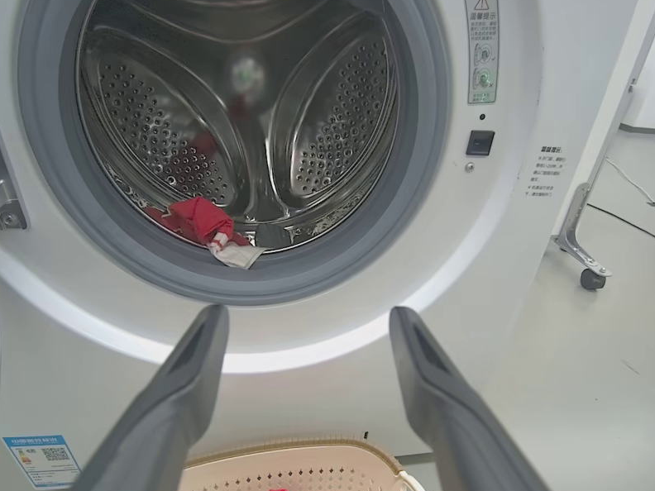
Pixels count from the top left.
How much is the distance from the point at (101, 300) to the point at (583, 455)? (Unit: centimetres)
65.5
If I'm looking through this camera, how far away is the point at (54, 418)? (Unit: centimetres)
38.2
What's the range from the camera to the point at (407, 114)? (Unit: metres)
0.311
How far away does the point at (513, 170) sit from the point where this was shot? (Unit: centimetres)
32.3
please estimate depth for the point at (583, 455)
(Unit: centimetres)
57.0
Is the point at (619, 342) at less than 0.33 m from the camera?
No.
